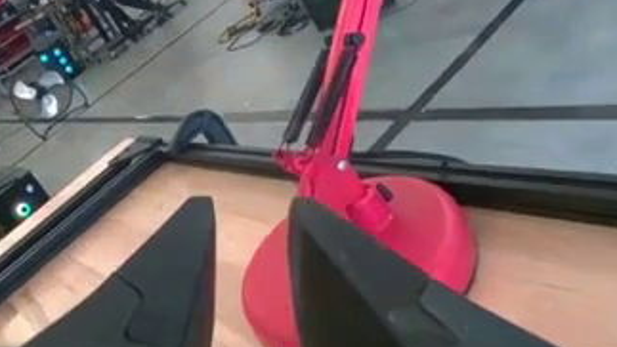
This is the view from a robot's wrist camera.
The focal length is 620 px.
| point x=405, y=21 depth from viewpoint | 321 centimetres |
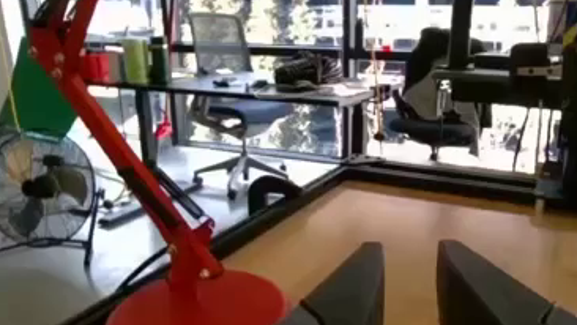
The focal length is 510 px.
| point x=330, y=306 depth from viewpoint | 7 centimetres |
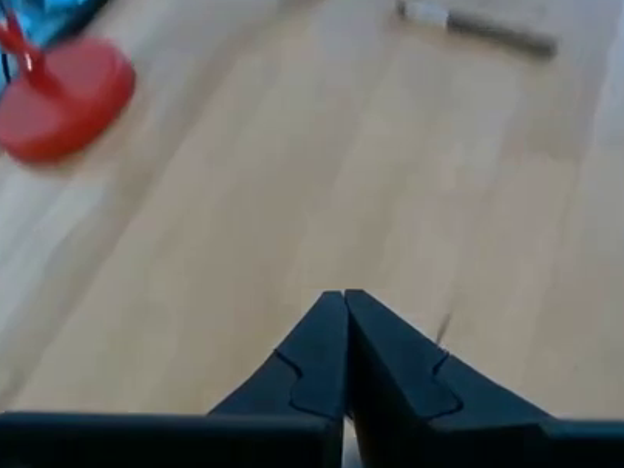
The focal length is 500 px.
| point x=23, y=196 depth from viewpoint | 44 centimetres |
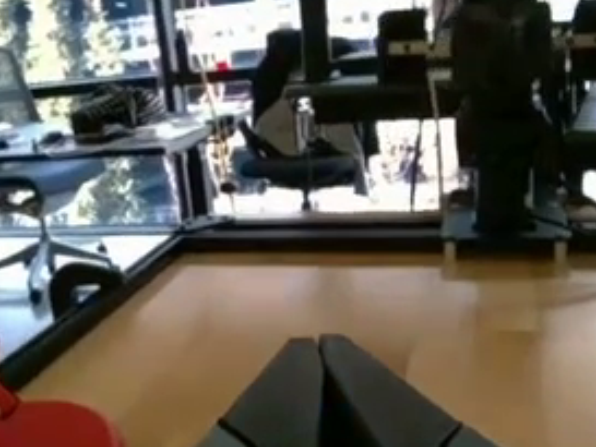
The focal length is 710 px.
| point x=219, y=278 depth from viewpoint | 76 centimetres |
